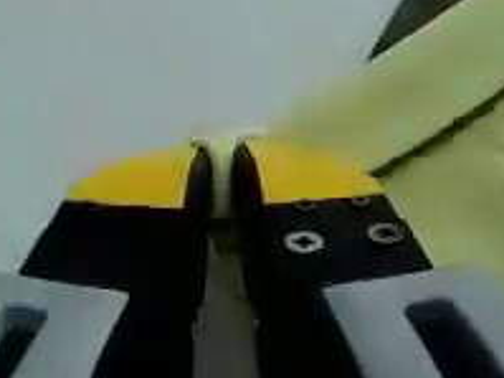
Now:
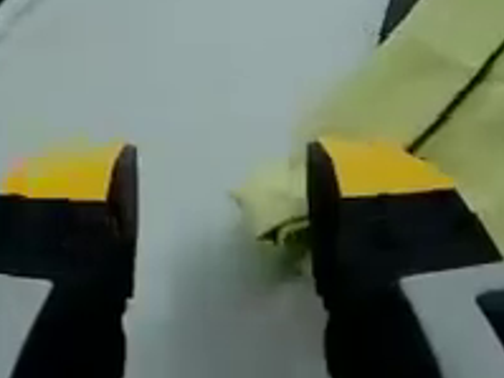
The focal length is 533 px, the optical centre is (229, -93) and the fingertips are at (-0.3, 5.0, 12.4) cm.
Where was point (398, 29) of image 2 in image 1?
[392, 50]
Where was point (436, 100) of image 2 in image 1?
[412, 133]
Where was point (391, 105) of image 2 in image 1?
[364, 123]
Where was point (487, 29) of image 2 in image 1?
[478, 81]
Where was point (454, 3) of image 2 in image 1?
[452, 45]
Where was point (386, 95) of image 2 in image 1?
[362, 112]
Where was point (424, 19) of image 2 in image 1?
[418, 50]
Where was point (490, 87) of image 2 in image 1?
[467, 139]
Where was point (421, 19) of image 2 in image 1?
[416, 49]
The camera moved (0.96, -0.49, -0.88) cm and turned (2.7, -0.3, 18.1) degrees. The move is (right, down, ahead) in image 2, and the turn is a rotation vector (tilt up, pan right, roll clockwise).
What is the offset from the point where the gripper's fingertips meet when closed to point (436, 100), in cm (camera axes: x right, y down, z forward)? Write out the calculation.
Same point in image 1: (412, 133)
Lens distortion: too large to triangulate
Estimated depth ≈ 13.3 cm
Right of the camera ≈ 5.8 cm
Down from the camera ≈ 5.3 cm
Offset = (right, down, depth) − fingertips = (5.8, 5.3, 13.3) − (-0.3, 5.0, 12.4) = (6.1, 0.3, 0.9) cm
Between the fingers? no
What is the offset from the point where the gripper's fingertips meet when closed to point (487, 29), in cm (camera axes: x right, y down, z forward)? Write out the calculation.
Same point in image 1: (478, 81)
Lens distortion: too large to triangulate
Estimated depth ≈ 14.6 cm
Right of the camera ≈ 7.9 cm
Down from the camera ≈ 3.7 cm
Offset = (right, down, depth) − fingertips = (7.9, 3.7, 14.6) − (-0.3, 5.0, 12.4) = (8.2, -1.3, 2.2) cm
Between the fingers? no
